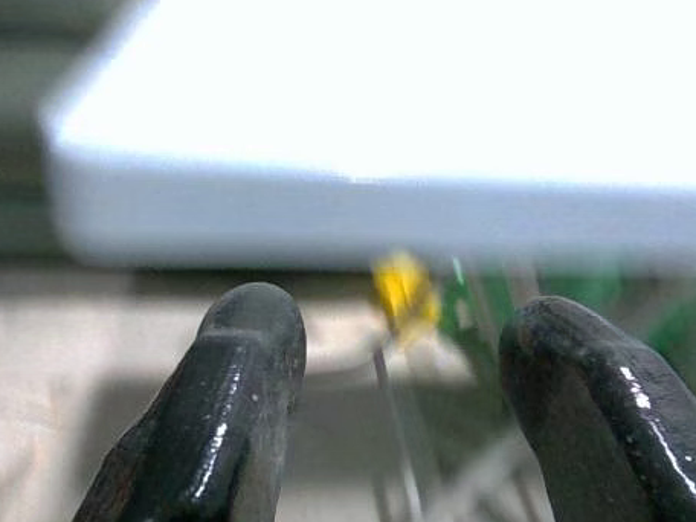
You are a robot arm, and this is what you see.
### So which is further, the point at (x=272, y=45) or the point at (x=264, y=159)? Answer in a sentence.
Of the point at (x=272, y=45) and the point at (x=264, y=159), the camera is farther from the point at (x=272, y=45).

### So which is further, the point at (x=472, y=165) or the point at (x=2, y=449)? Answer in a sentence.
Of the point at (x=472, y=165) and the point at (x=2, y=449), the camera is farther from the point at (x=2, y=449).

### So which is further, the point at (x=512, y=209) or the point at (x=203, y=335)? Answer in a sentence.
Of the point at (x=512, y=209) and the point at (x=203, y=335), the camera is farther from the point at (x=512, y=209).

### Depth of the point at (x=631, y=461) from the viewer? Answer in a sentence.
The point at (x=631, y=461) has a depth from the camera of 6.2 centimetres.

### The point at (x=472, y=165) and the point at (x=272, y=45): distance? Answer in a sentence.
The point at (x=472, y=165) and the point at (x=272, y=45) are 18.5 centimetres apart.

